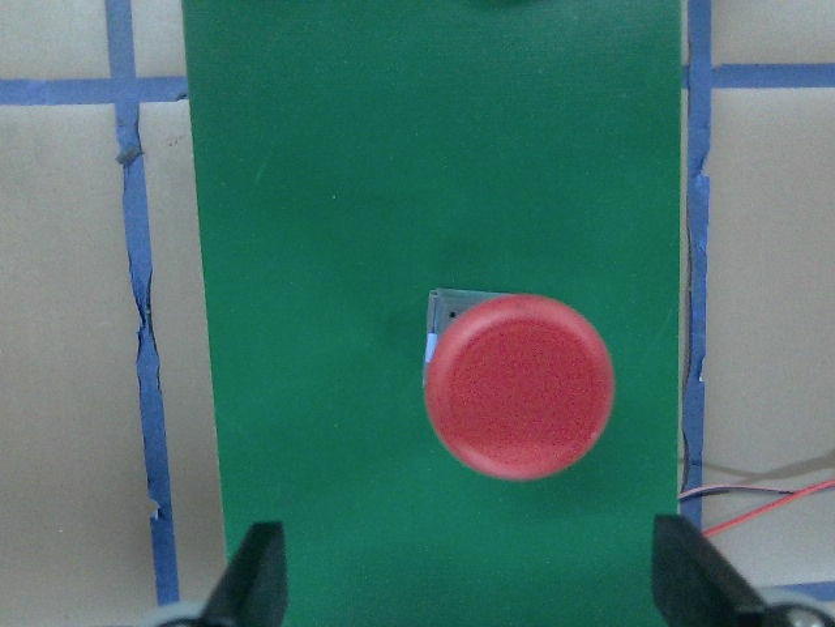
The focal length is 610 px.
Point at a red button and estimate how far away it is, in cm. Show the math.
Pixel: (519, 375)
Edge pixels: (425, 387), (613, 387)
Apparent span = 613 - 425 = 188 px
True span ≈ 4.0 cm
Distance from the camera = focal length × true span / apparent span = 610 × 4.0 / 188 = 13.0 cm
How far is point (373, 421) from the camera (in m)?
0.19
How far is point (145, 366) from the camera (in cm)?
26.0
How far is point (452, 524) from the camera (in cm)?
19.8
